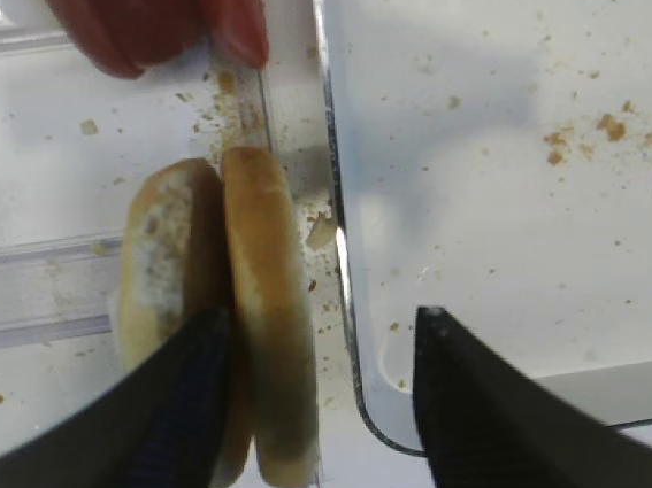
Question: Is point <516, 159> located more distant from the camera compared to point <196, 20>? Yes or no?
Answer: Yes

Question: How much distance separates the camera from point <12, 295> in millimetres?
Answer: Approximately 204 mm

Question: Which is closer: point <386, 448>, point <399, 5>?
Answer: Point <399, 5>

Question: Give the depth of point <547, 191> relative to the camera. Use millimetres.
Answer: Approximately 209 mm

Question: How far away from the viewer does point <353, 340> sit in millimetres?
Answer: Approximately 216 mm

